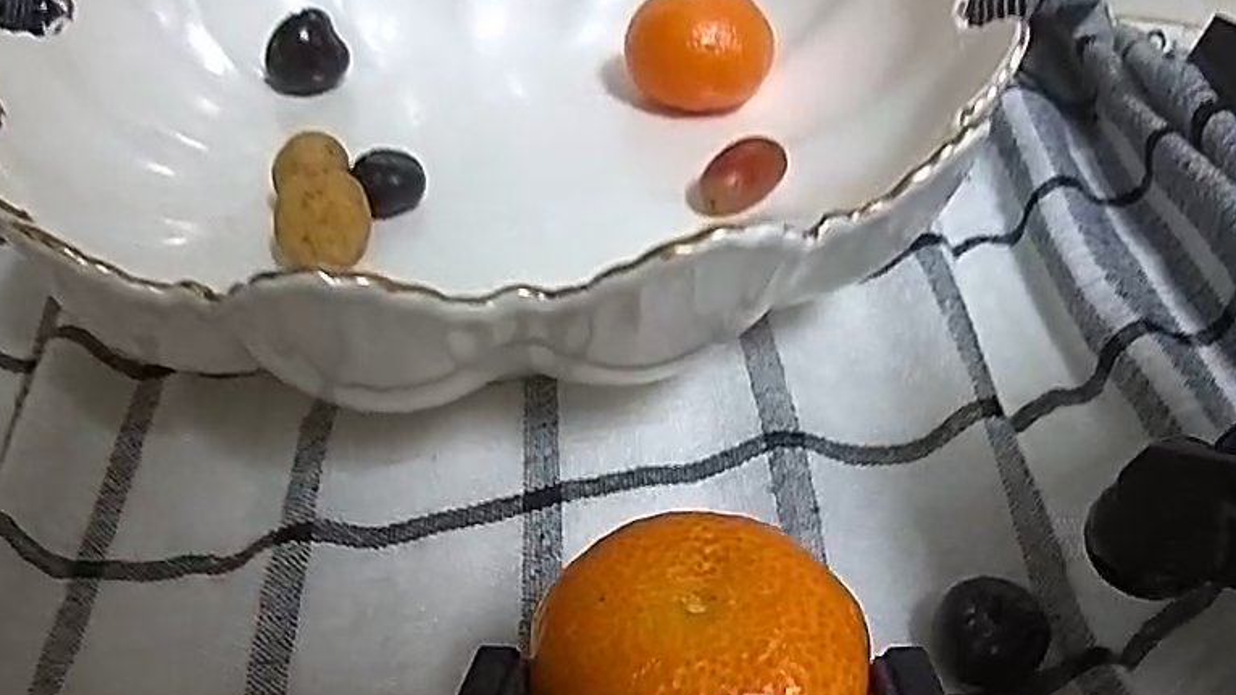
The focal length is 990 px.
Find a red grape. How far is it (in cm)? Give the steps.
Position in the image: (747, 171)
Edge pixels: (702, 212), (776, 144)
Apparent size = √((776 - 702)² + (212 - 144)²) = 100 px
Actual size ≈ 2.8 cm
Depth = focal length · actual size / apparent size = 990 · 2.8 / 100 = 27.7 cm
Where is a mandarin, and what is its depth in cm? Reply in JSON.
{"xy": [699, 682], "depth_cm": 10.7}
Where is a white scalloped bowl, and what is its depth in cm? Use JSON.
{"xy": [551, 324], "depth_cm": 16.4}
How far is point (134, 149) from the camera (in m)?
0.249
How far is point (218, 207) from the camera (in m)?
0.256
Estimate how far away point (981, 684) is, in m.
0.175
